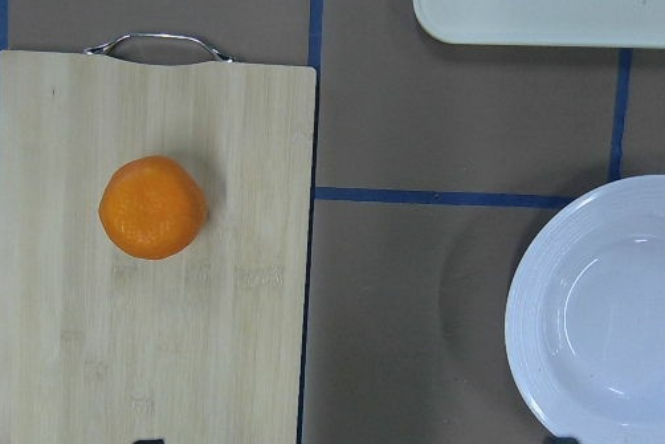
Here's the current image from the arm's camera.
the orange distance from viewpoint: 0.411 m
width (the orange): 0.071 m
